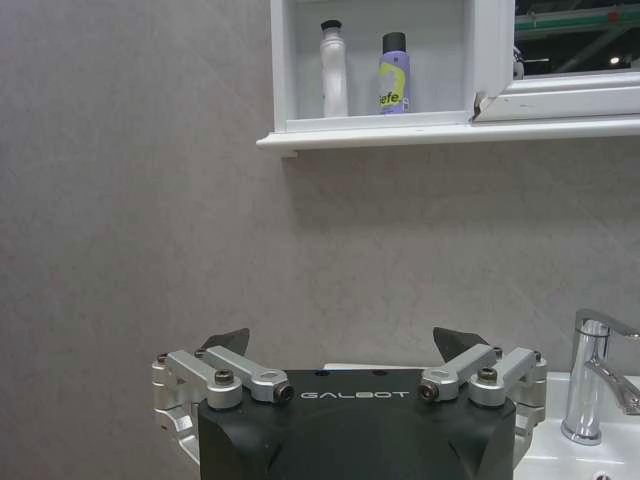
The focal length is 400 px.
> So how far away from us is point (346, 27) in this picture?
0.64 m.
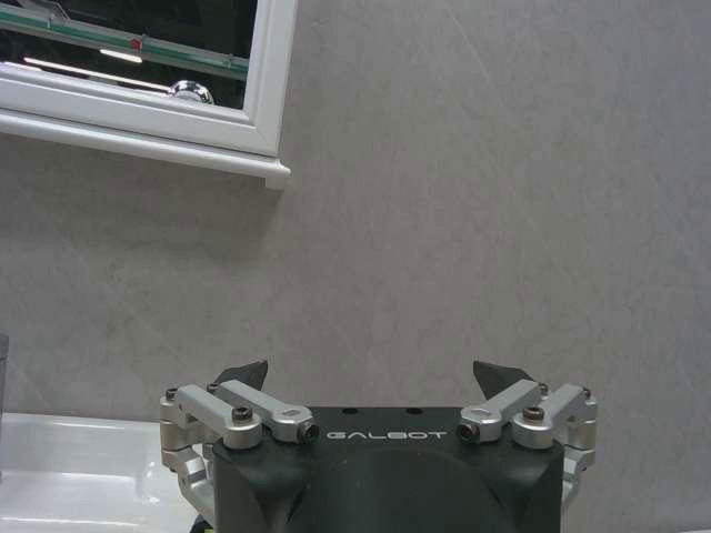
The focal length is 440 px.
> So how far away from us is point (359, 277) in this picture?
0.65 m.
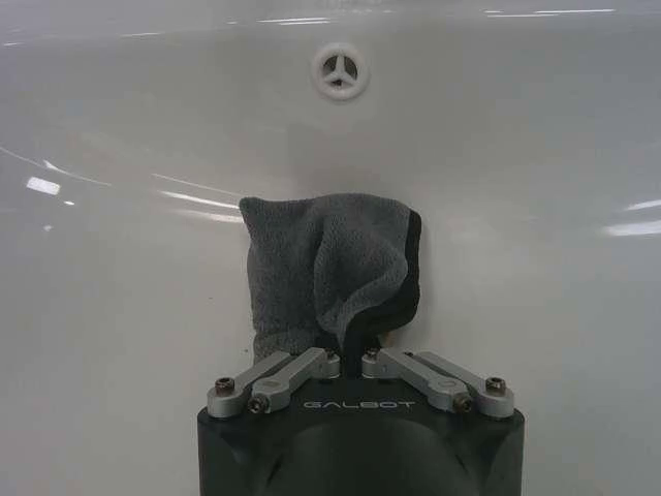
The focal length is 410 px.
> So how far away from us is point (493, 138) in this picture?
0.21 m.
